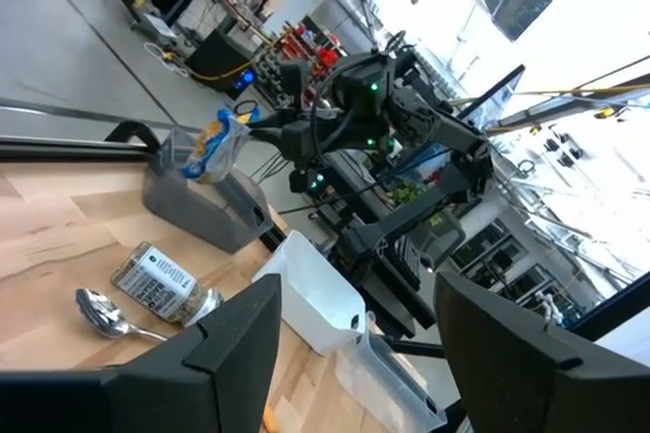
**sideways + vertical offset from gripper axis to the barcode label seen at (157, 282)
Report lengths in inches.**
Left: 7.5 in; down: 5.8 in

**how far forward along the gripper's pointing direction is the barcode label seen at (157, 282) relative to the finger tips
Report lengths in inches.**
10.6 in

